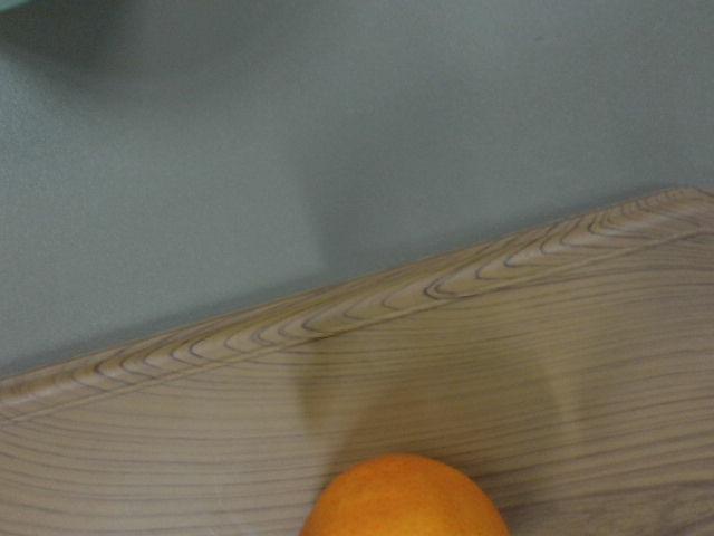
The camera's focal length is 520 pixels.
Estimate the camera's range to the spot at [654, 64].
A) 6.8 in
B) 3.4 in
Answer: A
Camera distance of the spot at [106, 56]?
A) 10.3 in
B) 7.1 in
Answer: B
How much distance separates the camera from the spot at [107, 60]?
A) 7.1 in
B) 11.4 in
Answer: A
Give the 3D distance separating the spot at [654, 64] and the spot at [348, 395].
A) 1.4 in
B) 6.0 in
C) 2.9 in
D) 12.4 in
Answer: B
